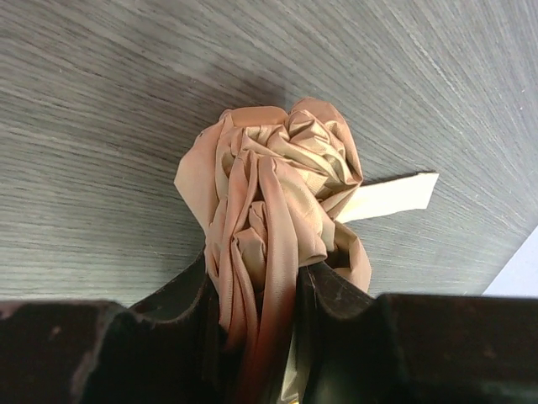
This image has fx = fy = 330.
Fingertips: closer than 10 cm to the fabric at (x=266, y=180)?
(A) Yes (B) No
(A)
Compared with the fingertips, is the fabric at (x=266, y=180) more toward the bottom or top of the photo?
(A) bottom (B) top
(B)
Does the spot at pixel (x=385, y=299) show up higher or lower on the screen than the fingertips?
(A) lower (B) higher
(A)
